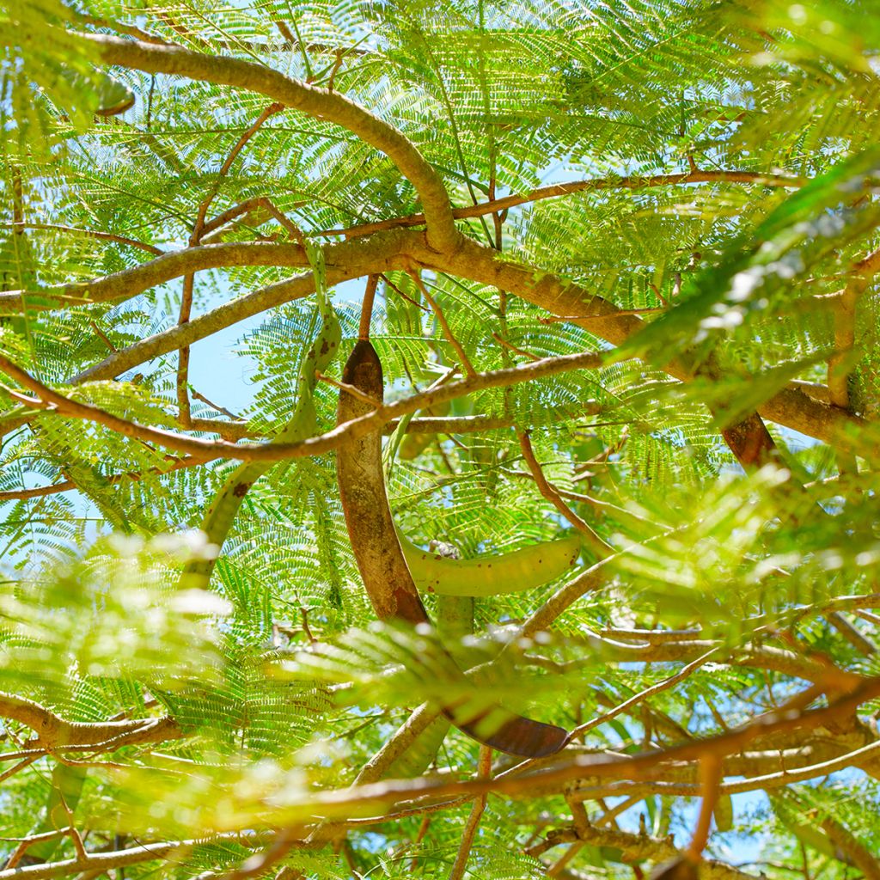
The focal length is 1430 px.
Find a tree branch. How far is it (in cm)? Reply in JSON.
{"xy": [301, 103], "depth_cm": 126.1}
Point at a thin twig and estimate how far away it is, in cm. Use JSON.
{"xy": [645, 693], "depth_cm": 150.9}
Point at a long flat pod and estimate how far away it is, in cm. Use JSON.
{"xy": [393, 561], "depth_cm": 131.0}
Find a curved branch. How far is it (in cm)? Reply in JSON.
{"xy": [576, 188], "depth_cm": 153.2}
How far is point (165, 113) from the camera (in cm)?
160.1
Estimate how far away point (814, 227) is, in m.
0.82
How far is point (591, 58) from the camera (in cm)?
149.9
